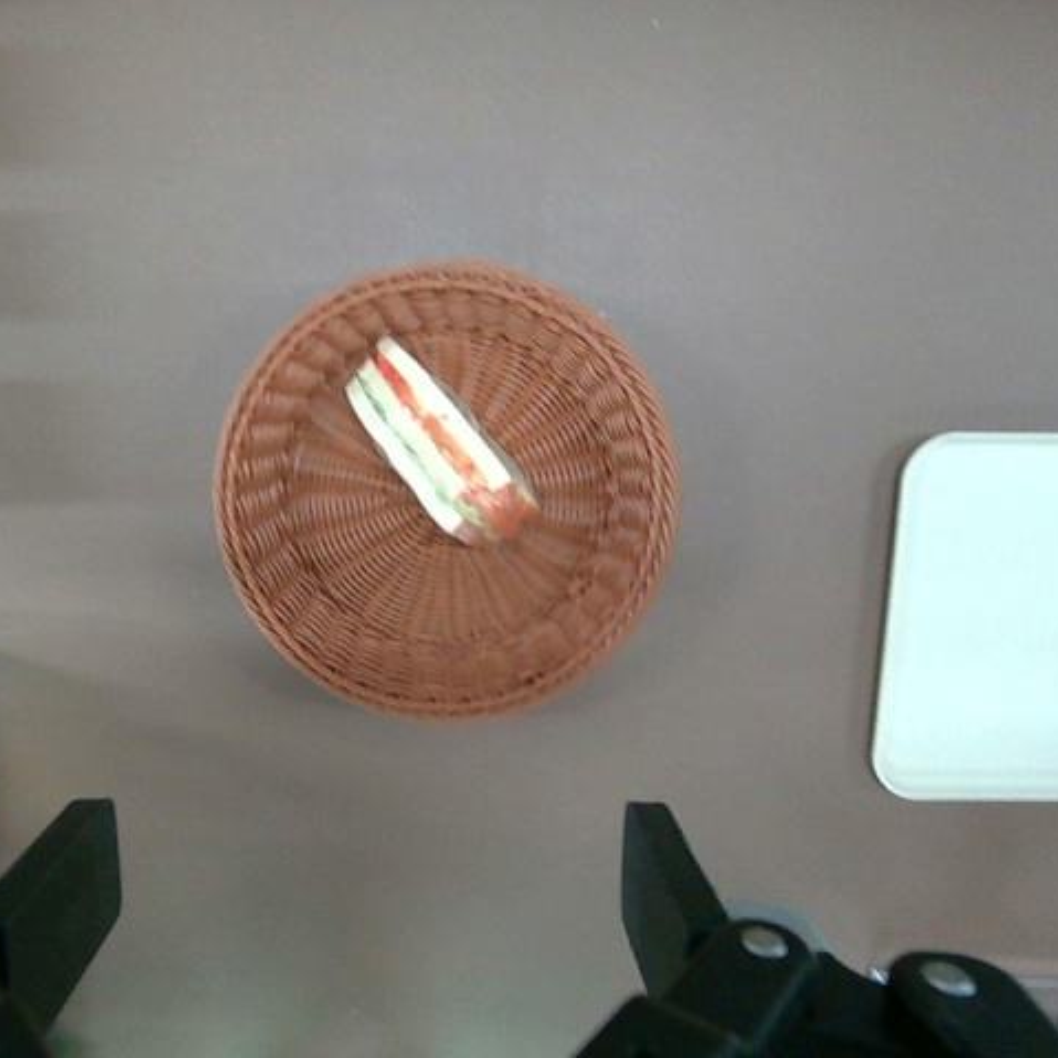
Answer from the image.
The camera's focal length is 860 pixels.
Of the two objects the sandwich and the basket at (x=323, y=617), which is shorter lengthwise in real life?
the sandwich

what move in the camera's directions, left/right, up/down and forward/back, gets the basket at (x=323, y=617) to where the sandwich at (x=440, y=442) is?
8.1 cm to the right; 10.8 cm up; 10.6 cm back

How far should the sandwich at (x=440, y=442) move left/right, up/down and forward/back, in the camera's frame, to reach where the tray at (x=1019, y=617) is?
41.0 cm to the right; 11.0 cm down; 11.7 cm forward

